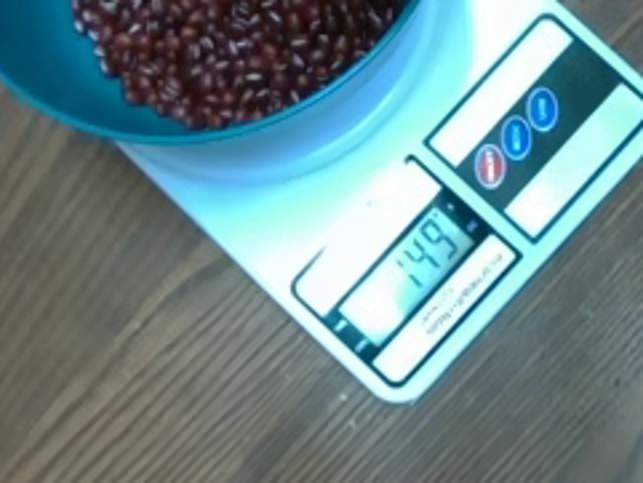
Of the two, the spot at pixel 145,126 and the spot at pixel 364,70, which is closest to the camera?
the spot at pixel 364,70
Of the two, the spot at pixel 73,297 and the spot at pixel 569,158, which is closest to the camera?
the spot at pixel 569,158
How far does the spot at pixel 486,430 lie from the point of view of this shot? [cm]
32.2 cm
